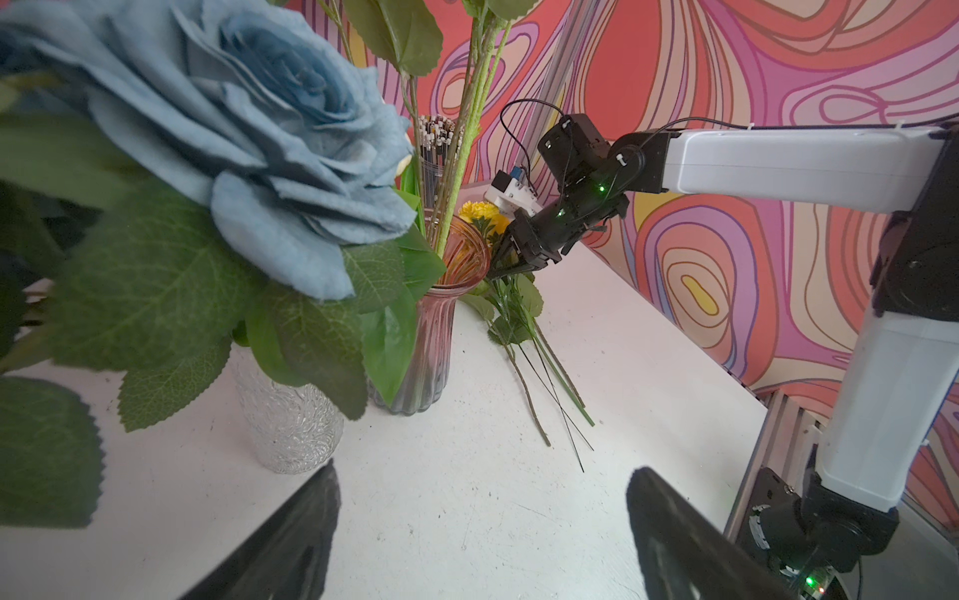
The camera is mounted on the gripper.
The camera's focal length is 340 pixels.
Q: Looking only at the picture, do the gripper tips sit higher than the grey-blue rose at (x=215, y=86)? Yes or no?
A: no
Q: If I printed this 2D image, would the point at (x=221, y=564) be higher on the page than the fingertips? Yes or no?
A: no
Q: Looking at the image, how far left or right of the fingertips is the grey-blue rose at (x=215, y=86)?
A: left: 5.9 cm
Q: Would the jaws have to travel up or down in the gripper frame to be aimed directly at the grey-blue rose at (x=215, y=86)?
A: up
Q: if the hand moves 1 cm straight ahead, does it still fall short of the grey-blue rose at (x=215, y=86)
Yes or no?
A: yes
